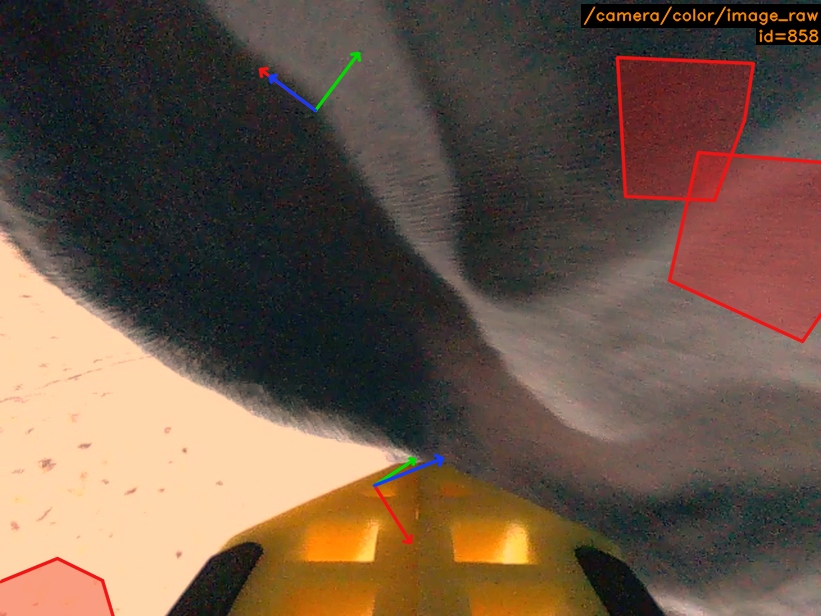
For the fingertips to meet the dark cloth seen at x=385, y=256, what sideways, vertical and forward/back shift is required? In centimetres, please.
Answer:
left: 0.7 cm, up: 3.5 cm, forward: 2.9 cm
